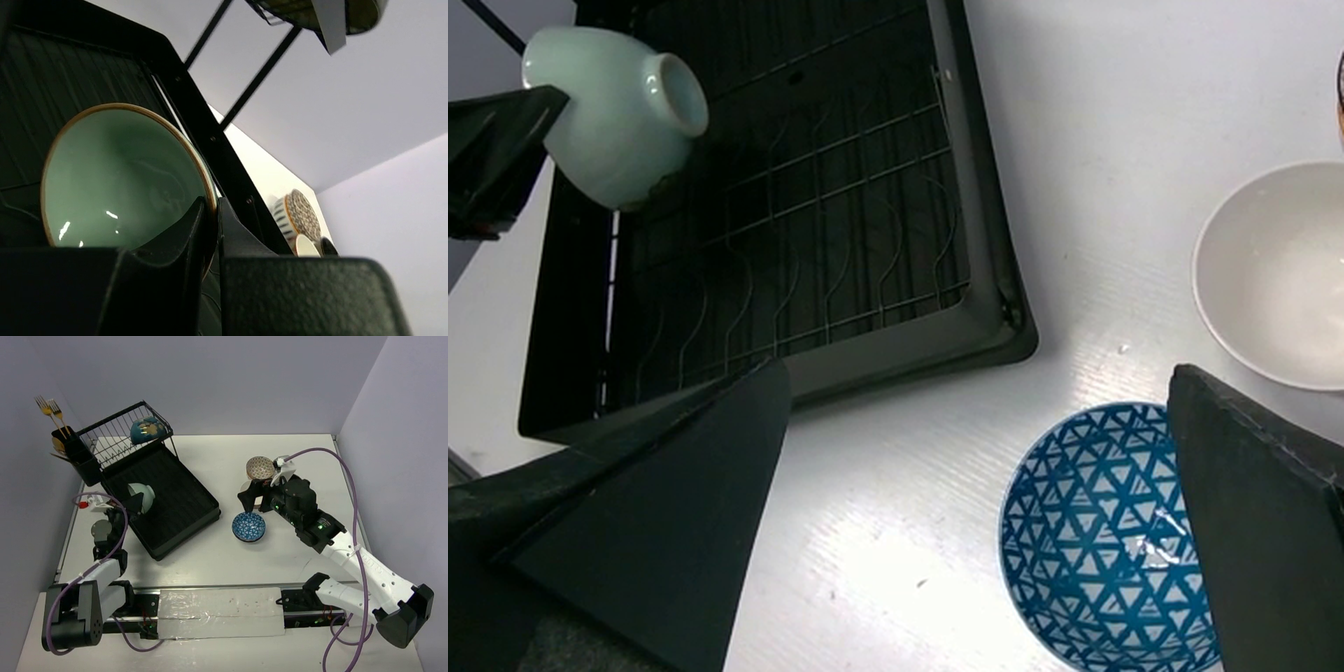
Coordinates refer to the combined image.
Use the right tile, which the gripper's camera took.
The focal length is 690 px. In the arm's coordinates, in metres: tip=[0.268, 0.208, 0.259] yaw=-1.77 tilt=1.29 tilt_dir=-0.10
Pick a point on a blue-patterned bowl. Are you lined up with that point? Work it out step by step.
Blue-patterned bowl: at (1116, 543)
Spot straight below the gripper: (1150, 494)
Error right in the picture ~ -0.018 m
Error up in the picture ~ -0.022 m
Picture right, in the arm's axes = (cos(yaw), sin(yaw)) = (cos(-1.77), sin(-1.77)) = (-0.198, -0.980)
Picture up, in the arm's axes = (-sin(yaw), cos(yaw)) = (0.980, -0.198)
Move = error right * picture right + error up * picture up = -0.018 * (-0.198, -0.980) + (-0.022) * (0.980, -0.198) = (-0.018, 0.022) m
Target = tip + move = (0.268, 0.208) + (-0.018, 0.022) = (0.250, 0.230) m
Distance to move = sqrt((-0.018)**2 + 0.022**2) = 0.028 m
Lined up (within 0.02 m)? 0.028 >= 0.02, so no
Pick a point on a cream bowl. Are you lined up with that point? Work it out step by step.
Cream bowl: at (1328, 275)
Spot straight below the gripper: (1150, 494)
Error right in the picture ~ 0.100 m
Error up in the picture ~ 0.109 m
Picture right, in the arm's axes = (cos(yaw), sin(yaw)) = (cos(-1.77), sin(-1.77)) = (-0.198, -0.980)
Picture up, in the arm's axes = (-sin(yaw), cos(yaw)) = (0.980, -0.198)
Move = error right * picture right + error up * picture up = 0.100 * (-0.198, -0.980) + 0.109 * (0.980, -0.198) = (0.087, -0.120) m
Target = tip + move = (0.268, 0.208) + (0.087, -0.120) = (0.355, 0.088) m
Distance to move = sqrt(0.087**2 + (-0.120)**2) = 0.148 m
Lined up (within 0.02 m)? 0.148 >= 0.02, so no
